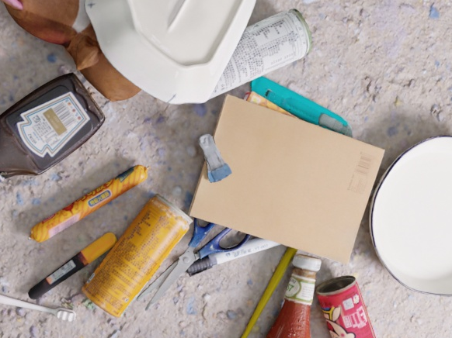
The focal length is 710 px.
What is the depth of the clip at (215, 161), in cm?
82.0
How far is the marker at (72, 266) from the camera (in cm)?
84.1
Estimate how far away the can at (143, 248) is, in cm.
83.4
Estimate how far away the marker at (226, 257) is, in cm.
88.1
